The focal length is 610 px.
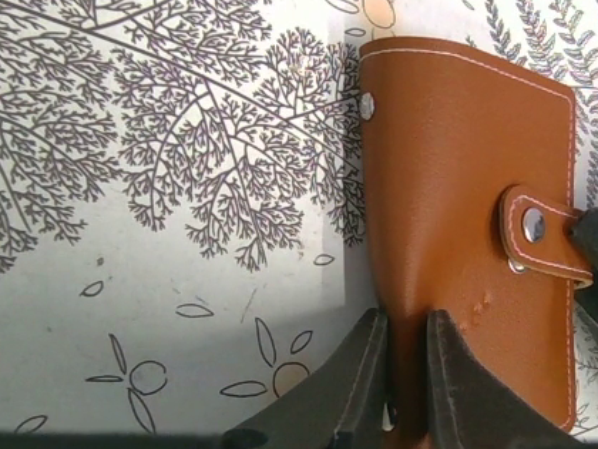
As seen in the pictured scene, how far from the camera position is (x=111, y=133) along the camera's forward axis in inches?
4.81

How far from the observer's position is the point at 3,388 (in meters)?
0.110

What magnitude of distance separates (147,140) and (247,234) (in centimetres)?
2.7

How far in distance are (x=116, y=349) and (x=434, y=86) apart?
0.089 metres

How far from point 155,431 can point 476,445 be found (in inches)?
2.85

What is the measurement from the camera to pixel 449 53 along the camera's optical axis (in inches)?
5.72

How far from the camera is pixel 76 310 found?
117 mm

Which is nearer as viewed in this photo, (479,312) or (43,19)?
(43,19)

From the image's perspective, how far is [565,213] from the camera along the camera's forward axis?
6.61 inches

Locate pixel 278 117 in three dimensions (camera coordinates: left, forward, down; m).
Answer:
(0.004, 0.142, -0.024)

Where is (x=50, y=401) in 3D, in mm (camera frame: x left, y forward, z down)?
(42, 113, 30)

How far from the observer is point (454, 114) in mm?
146

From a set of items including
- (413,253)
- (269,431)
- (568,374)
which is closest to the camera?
(269,431)

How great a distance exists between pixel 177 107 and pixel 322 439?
79mm

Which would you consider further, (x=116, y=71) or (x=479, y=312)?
(x=479, y=312)

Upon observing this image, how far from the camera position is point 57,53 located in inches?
4.66

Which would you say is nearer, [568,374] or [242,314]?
[242,314]

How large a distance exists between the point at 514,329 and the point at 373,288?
4.1cm

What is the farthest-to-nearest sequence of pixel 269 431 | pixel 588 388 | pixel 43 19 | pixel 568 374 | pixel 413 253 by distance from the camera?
pixel 588 388 > pixel 568 374 > pixel 413 253 > pixel 43 19 > pixel 269 431

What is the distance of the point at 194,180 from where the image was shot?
130 millimetres

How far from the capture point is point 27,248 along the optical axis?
0.113m

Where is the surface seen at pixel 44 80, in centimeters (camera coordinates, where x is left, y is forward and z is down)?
(4.3, 11.7, -2.5)
